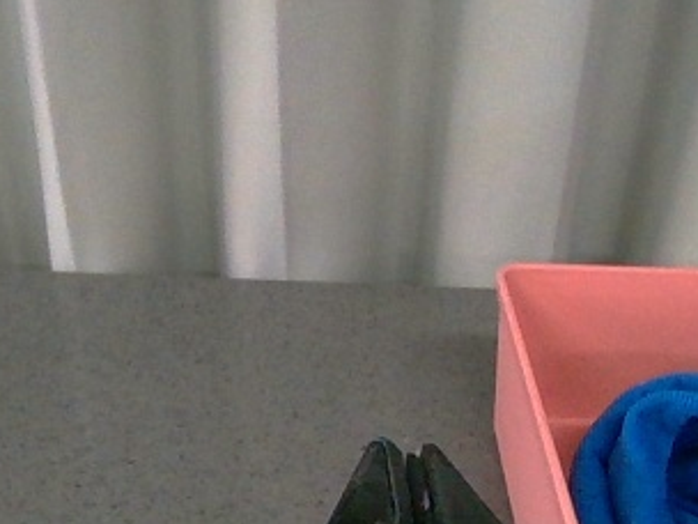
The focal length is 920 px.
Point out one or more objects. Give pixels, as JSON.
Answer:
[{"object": "bin", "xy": [536, 394]}]

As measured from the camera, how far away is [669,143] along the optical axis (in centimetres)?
69.2

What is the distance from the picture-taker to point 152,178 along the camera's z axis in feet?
2.313

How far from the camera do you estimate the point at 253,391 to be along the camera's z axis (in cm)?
58.9

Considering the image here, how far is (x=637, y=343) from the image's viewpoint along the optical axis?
552mm

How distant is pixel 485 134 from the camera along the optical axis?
2.176 ft

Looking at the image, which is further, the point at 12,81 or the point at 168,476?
the point at 12,81

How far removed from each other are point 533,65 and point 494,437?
25.4 cm

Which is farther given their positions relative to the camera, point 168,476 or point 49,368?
point 49,368

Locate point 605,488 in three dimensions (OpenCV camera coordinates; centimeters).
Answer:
(11.8, 10.5, 42.7)

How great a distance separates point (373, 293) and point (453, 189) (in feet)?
0.325

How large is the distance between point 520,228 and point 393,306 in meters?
0.113

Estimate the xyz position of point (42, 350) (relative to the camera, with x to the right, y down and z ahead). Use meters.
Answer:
(-0.213, 0.061, 0.624)

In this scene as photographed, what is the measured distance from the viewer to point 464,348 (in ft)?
2.100

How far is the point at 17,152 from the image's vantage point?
2.297 ft

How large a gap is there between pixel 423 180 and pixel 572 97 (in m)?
0.129

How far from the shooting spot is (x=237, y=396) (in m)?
0.586

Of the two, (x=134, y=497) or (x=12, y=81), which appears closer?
(x=134, y=497)
